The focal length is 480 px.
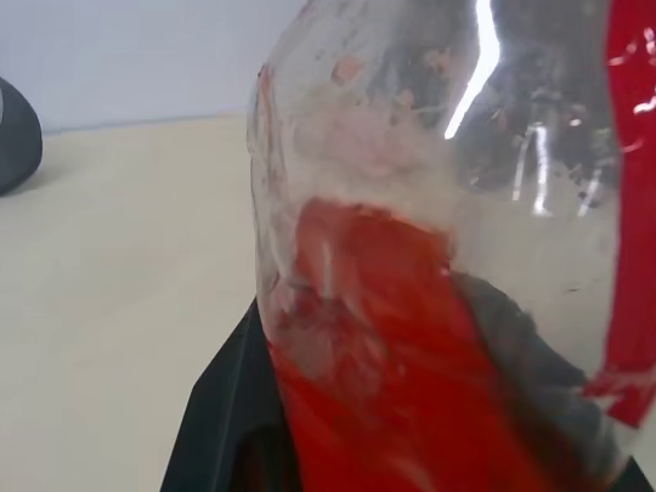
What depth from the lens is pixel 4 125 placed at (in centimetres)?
38.9

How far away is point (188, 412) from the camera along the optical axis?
0.064 metres

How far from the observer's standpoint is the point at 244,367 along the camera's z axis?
2.58 inches

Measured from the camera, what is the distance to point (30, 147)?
0.410 meters
